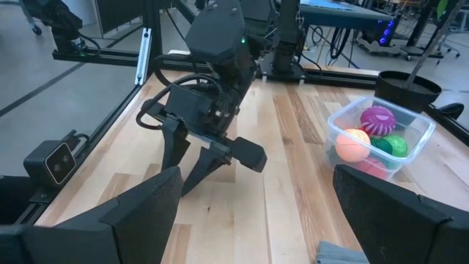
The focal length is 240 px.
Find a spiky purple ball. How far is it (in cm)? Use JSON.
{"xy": [377, 119], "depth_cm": 40.9}
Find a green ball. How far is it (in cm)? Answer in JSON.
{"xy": [396, 145], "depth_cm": 39.4}
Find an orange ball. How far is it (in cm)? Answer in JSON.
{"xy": [352, 144], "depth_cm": 33.4}
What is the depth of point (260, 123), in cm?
49.4
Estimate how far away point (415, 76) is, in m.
0.528
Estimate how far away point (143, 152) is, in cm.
38.8
